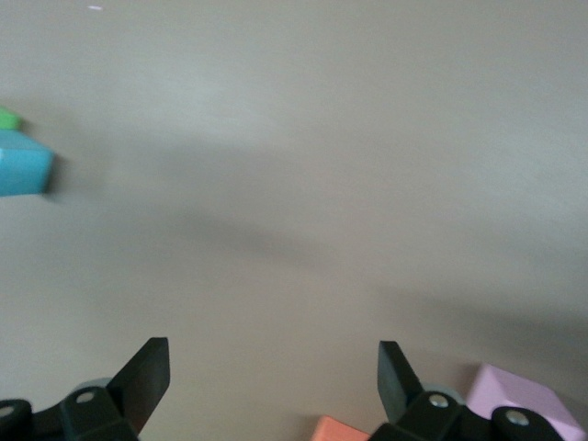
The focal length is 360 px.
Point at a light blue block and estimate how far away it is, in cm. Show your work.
Location: (25, 160)
Opposite edges: (26, 136), (26, 193)
Size in the image = 193 - 136 = 57 px
True size ~ 6.8 cm
Distance from the camera = focal length * true size / size in the image = 360 * 6.8 / 57 = 42.9 cm
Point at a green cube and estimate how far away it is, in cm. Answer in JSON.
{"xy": [9, 119], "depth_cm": 42.7}
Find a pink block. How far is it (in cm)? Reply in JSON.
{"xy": [497, 388], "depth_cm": 32.1}
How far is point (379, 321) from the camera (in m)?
0.365
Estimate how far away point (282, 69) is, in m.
0.346
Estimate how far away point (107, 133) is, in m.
0.403
